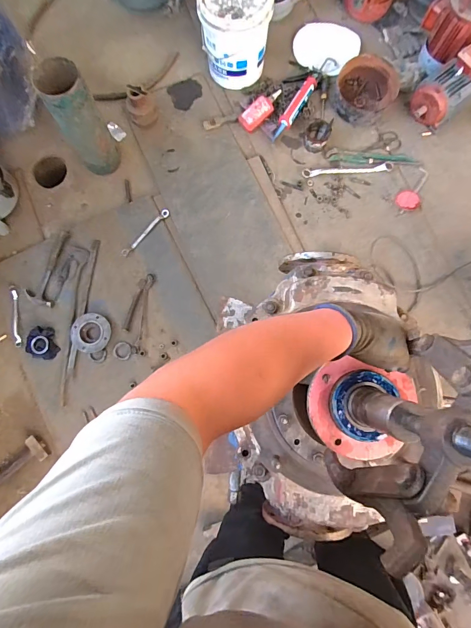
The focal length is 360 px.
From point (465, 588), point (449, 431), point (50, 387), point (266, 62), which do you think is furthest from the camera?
point (266, 62)

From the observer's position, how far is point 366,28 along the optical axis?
1595mm

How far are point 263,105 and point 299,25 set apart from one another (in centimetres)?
47.6

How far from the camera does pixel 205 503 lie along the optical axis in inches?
50.98

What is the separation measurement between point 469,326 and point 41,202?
182.4cm

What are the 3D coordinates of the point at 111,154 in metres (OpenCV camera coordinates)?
(-0.514, -0.660, 1.475)

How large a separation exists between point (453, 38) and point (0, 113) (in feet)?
6.046

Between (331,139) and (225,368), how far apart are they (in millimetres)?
1519

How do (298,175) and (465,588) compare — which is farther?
(298,175)

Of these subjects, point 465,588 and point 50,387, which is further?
point 50,387

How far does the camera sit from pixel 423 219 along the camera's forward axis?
1444mm

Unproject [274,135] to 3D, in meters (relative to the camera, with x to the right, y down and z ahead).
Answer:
(0.164, -0.761, 1.516)

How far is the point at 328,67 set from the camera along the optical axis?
1555 mm

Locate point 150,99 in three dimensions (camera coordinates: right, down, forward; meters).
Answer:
(-0.350, -0.882, 1.464)

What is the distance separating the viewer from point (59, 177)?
5.149ft

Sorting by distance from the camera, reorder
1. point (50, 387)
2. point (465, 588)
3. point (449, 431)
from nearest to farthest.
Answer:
point (449, 431)
point (465, 588)
point (50, 387)

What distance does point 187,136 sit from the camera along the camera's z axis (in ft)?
5.062

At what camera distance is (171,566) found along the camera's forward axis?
19.5cm

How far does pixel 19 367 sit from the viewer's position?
1375mm

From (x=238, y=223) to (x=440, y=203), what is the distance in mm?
821

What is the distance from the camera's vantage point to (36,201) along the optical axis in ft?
5.040

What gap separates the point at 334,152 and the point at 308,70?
0.399 m
